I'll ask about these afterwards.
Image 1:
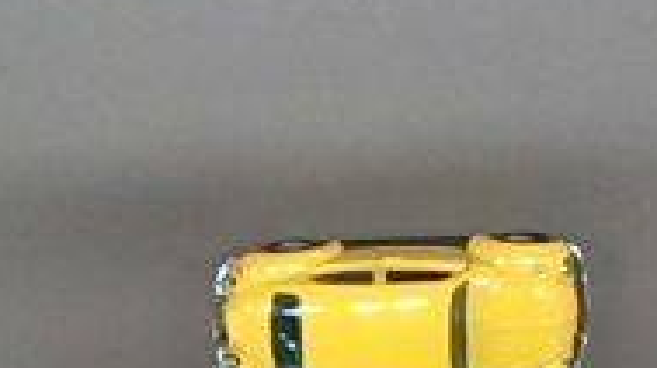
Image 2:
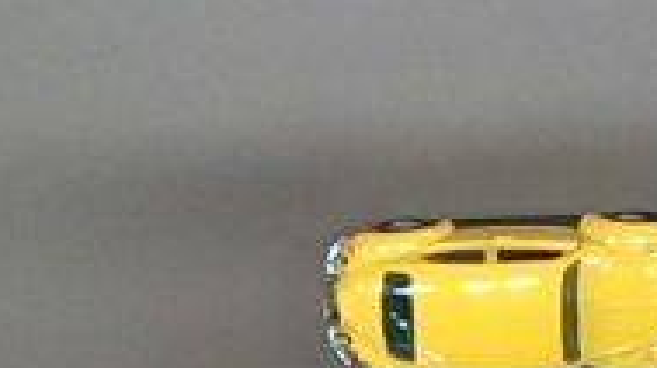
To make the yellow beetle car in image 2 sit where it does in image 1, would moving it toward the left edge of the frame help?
yes

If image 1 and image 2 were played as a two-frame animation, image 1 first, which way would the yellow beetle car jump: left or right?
right

